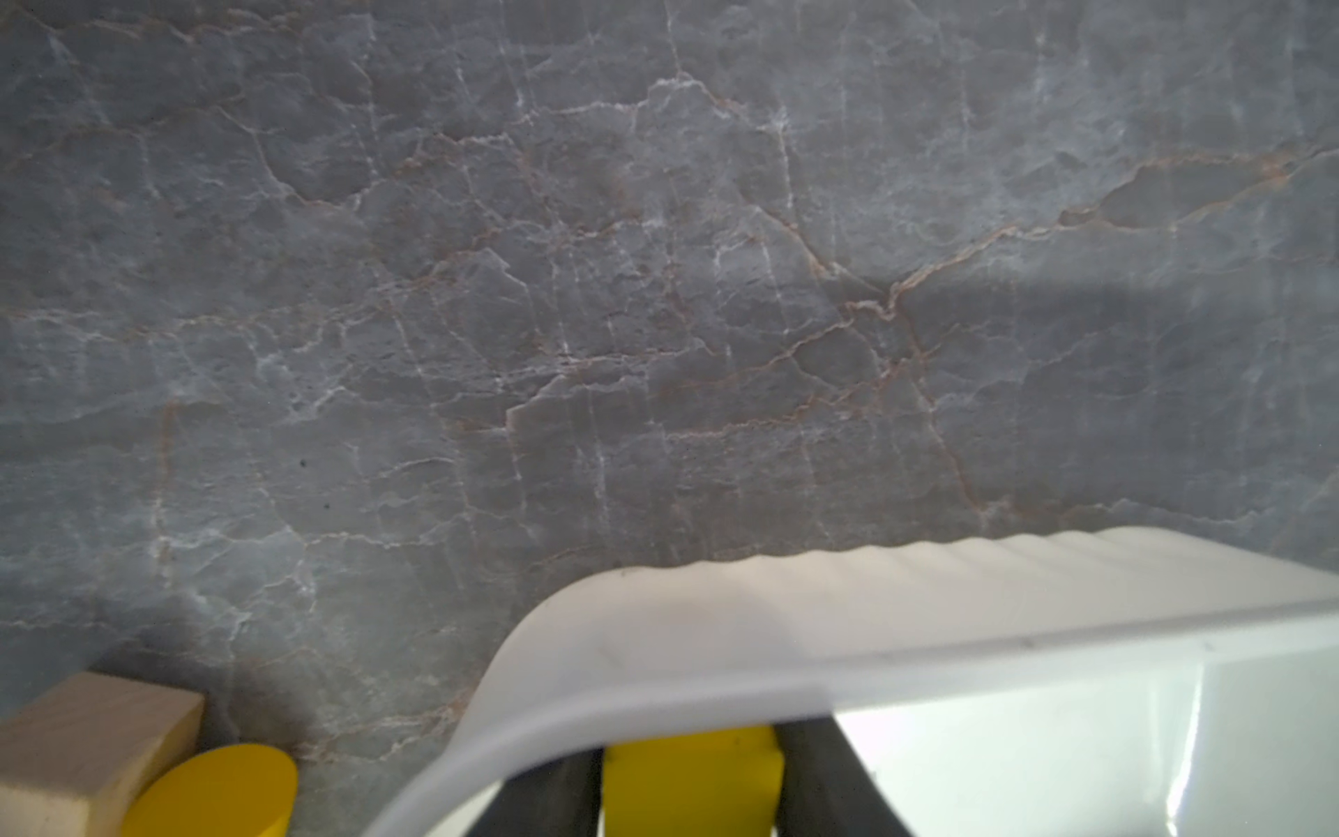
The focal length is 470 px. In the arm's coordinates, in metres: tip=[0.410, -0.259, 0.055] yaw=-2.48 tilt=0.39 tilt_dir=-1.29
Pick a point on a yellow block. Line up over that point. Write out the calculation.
Yellow block: at (230, 794)
Going straight down, the gripper lands at: (675, 678)
Error right in the image ≈ -0.102 m
Error up in the image ≈ -0.037 m
Image right, in the arm's axes = (cos(yaw), sin(yaw)) = (cos(-2.48), sin(-2.48)) = (-0.789, -0.614)
Image up, in the arm's axes = (-sin(yaw), cos(yaw)) = (0.614, -0.789)
Move = error right * image right + error up * image up = -0.102 * (-0.789, -0.614) + (-0.037) * (0.614, -0.789) = (0.058, 0.092) m
New position = tip + move = (0.410, -0.259) + (0.058, 0.092) = (0.468, -0.167) m
Distance to move = sqrt(0.058^2 + 0.092^2) = 0.109 m
Lined up before the move (within 0.02 m)? 0.109 >= 0.02, so no
